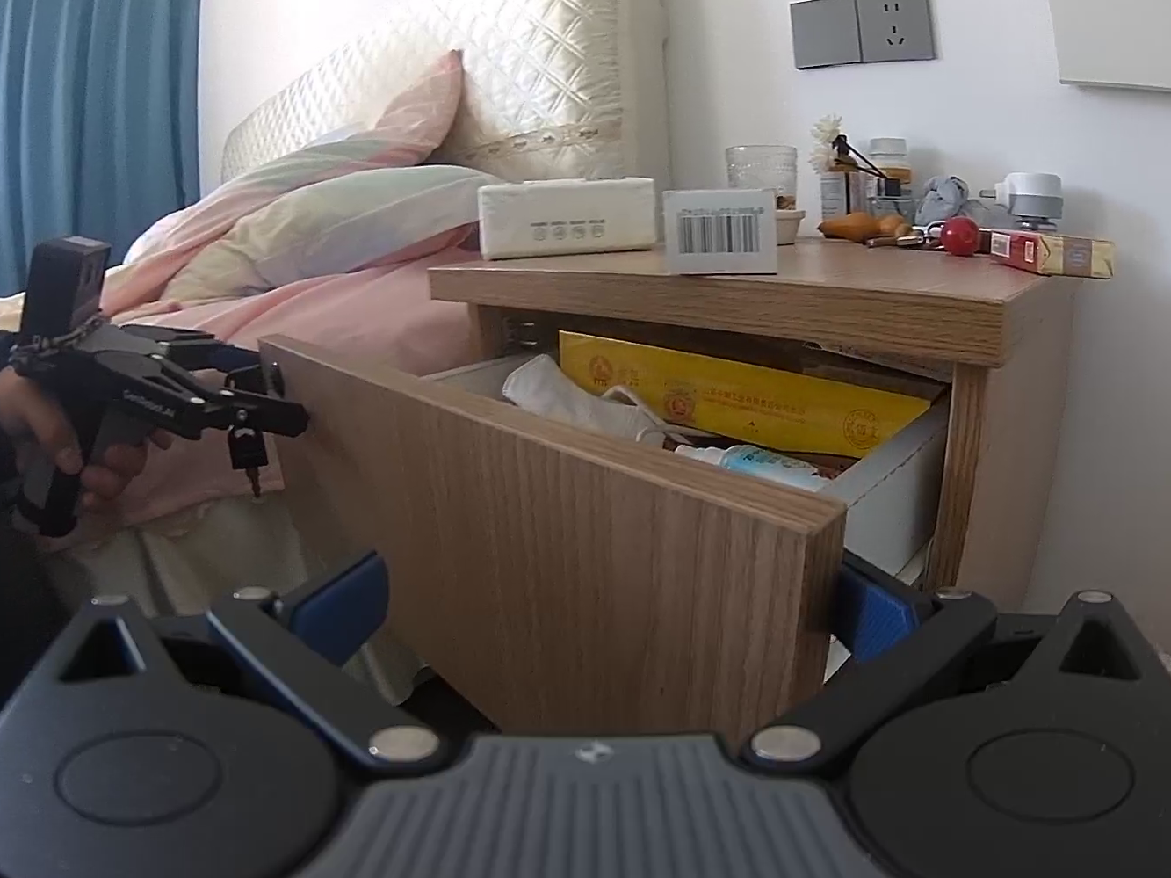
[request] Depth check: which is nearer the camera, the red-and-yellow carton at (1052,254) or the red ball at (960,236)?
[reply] Out of the red-and-yellow carton at (1052,254) and the red ball at (960,236), closest to the camera is the red-and-yellow carton.
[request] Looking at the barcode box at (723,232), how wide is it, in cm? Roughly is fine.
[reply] Measured across, the barcode box at (723,232) comes to 5 centimeters.
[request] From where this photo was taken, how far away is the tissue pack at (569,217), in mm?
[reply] The range from the camera to the tissue pack at (569,217) is 482 millimeters.
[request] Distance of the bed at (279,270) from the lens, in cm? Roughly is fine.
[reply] Seen from the camera, the bed at (279,270) lies at a depth of 59 centimeters.
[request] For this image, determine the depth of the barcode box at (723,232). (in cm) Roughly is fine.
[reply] The range from the camera to the barcode box at (723,232) is 28 centimeters.
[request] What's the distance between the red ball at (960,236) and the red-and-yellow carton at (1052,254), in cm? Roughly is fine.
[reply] The 3D distance between the red ball at (960,236) and the red-and-yellow carton at (1052,254) comes to 13 centimeters.
